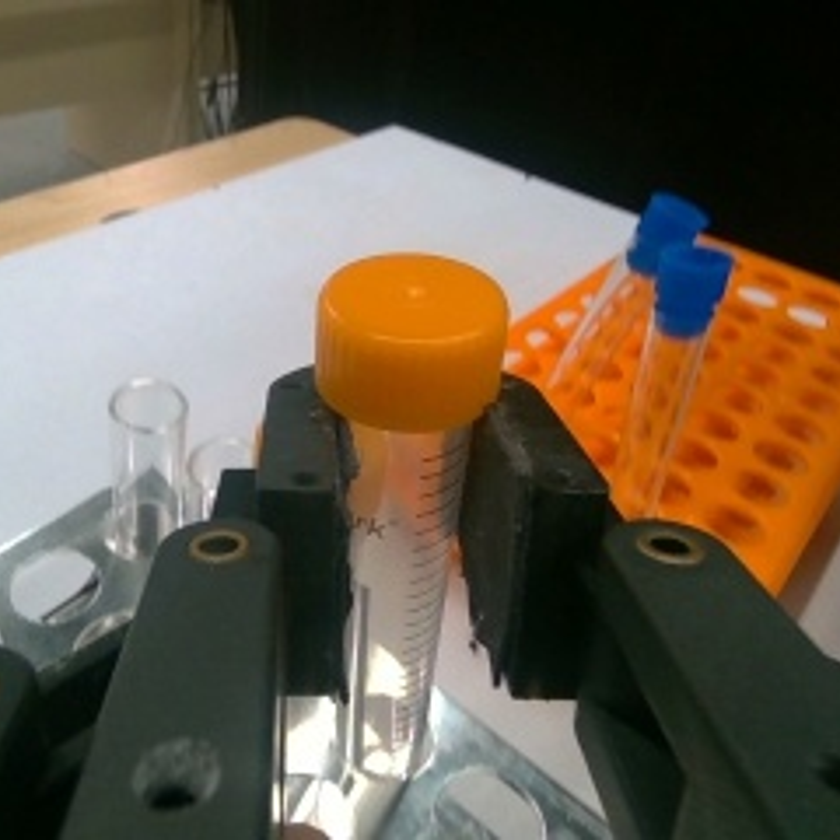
<question>In the wrist camera's frame, what's the left/right, up/down and forward/back translation from the cap at column 698, row 267 to the orange rack at column 789, row 393?</question>
<answer>right: 8.9 centimeters, then down: 2.5 centimeters, then forward: 10.7 centimeters</answer>
<question>Is the cap at column 698, row 267 wider than what fits between fingers that open to 3 centimeters? Return a boolean.</question>
<answer>false</answer>
